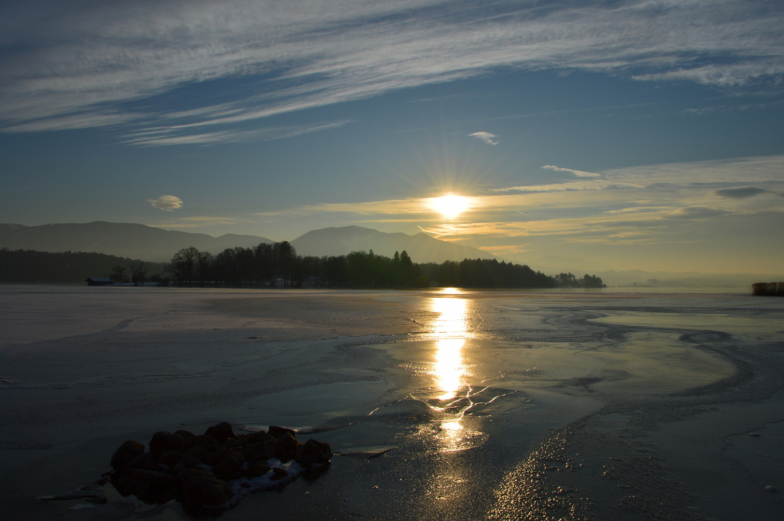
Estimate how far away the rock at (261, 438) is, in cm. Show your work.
Opposite edges: (246, 441), (275, 438)
Real size ≈ 31.8 cm
Size in the image = √((275 - 246)² + (441 - 438)²) = 29 px
Focal length ≈ 440 px
Depth = focal length · real size / size in the image = 440 · 31.8 / 29 = 482.5 cm
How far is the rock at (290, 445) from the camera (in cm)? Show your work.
Opposite edges: (277, 441), (297, 452)
Real size ≈ 25.1 cm
Size in the image = √((297 - 277)² + (452 - 441)²) = 23 px
Depth = focal length · real size / size in the image = 440 · 25.1 / 23 = 480.2 cm
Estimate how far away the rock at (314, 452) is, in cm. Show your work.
Opposite edges: (297, 455), (332, 455)
Real size ≈ 36.6 cm
Size in the image = 332 - 297 = 35 px
Depth = focal length · real size / size in the image = 440 · 36.6 / 35 = 460.1 cm
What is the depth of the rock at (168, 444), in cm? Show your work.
Opposite edges: (149, 445), (184, 445)
Real size ≈ 36.2 cm
Size in the image = 184 - 149 = 35 px
Depth = focal length · real size / size in the image = 440 · 36.2 / 35 = 455.1 cm
